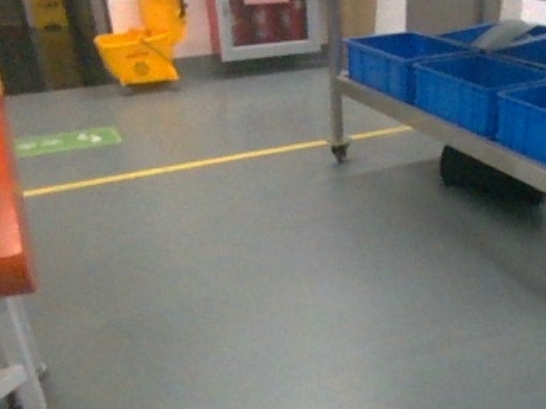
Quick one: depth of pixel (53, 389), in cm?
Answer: The camera is 171.8 cm from pixel (53, 389).
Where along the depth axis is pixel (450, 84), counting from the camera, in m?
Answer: 2.202 m.
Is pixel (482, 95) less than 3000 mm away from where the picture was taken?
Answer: yes
